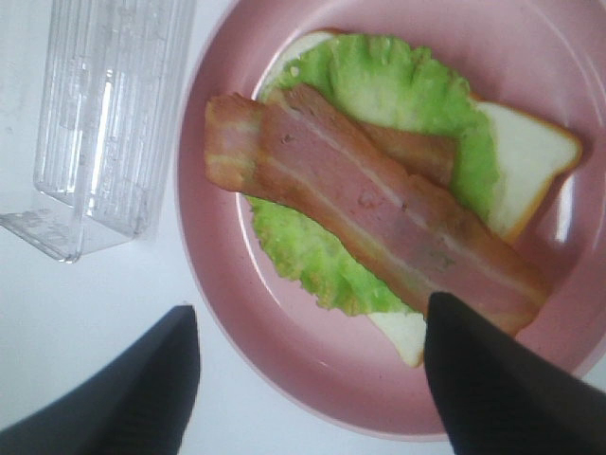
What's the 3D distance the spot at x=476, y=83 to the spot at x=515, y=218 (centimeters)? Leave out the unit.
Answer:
5.8
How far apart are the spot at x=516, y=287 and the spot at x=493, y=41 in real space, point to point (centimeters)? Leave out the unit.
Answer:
9.5
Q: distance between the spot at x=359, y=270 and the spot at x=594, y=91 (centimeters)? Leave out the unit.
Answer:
10.9
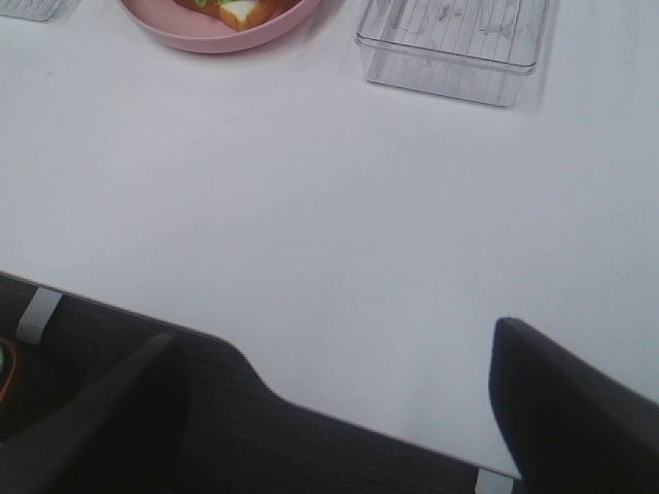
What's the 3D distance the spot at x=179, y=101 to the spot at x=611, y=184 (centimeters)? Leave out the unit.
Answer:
34.1
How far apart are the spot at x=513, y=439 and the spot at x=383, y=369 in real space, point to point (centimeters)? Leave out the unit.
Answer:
22.1
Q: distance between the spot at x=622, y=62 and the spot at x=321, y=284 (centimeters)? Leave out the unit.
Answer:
30.5
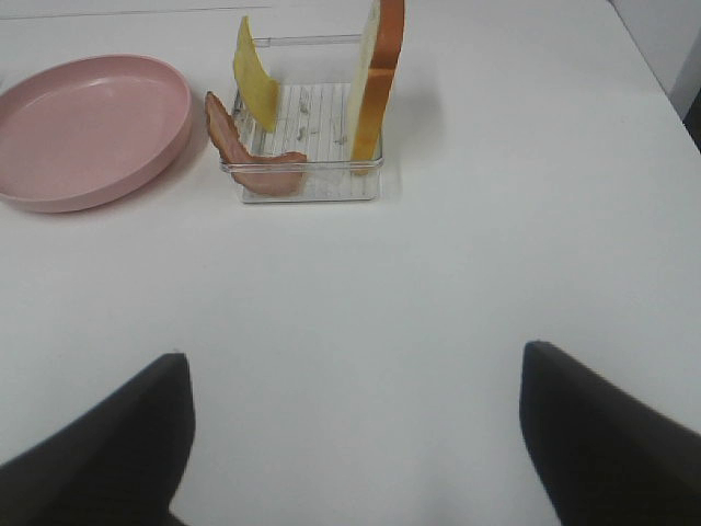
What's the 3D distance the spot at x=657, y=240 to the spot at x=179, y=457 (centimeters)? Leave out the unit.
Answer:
42.1
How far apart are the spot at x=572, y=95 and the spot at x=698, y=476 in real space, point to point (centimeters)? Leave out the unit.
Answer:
53.7
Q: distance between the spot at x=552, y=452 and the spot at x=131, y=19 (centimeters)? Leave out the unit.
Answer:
72.5
